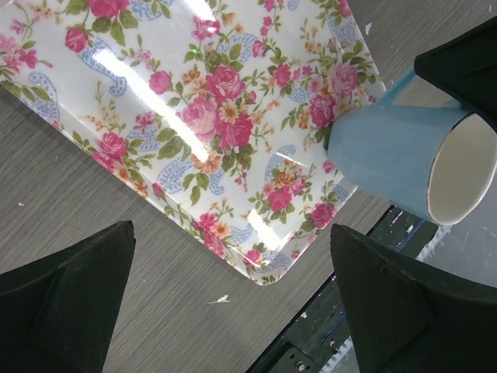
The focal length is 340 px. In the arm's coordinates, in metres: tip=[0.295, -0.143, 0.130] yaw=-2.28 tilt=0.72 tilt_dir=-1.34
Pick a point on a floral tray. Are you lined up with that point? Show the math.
Floral tray: pixel (196, 89)
Going straight down, the gripper lands at: (162, 170)
Gap right in the image ≈ 0.028 m
Gap up in the image ≈ 0.057 m
Image right, in the arm's axes = (cos(yaw), sin(yaw)) = (cos(-2.28), sin(-2.28)) = (-0.651, -0.759)
Image up, in the arm's axes = (-sin(yaw), cos(yaw)) = (0.759, -0.651)
Move = gap right · image right + gap up · image up = 0.028 · (-0.651, -0.759) + 0.057 · (0.759, -0.651) = (0.025, -0.058) m
Goal = tip + move = (0.295, -0.143) + (0.025, -0.058) = (0.320, -0.201) m
Distance to move = √(0.025² + (-0.058)²) = 0.063 m
Lined up (within 0.02 m)? 0.063 ≥ 0.02, so no
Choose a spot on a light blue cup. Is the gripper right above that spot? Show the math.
Light blue cup: pixel (416, 153)
Going straight down, the gripper lands at: (162, 170)
Gap right in the image ≈ 0.146 m
Gap up in the image ≈ 0.017 m
Image right, in the arm's axes = (cos(yaw), sin(yaw)) = (cos(-2.28), sin(-2.28)) = (-0.651, -0.759)
Image up, in the arm's axes = (-sin(yaw), cos(yaw)) = (0.759, -0.651)
Move = gap right · image right + gap up · image up = 0.146 · (-0.651, -0.759) + 0.017 · (0.759, -0.651) = (-0.082, -0.122) m
Goal = tip + move = (0.295, -0.143) + (-0.082, -0.122) = (0.213, -0.265) m
Distance to move = √((-0.082)² + (-0.122)²) = 0.147 m
Lined up (within 0.02 m)? 0.147 ≥ 0.02, so no
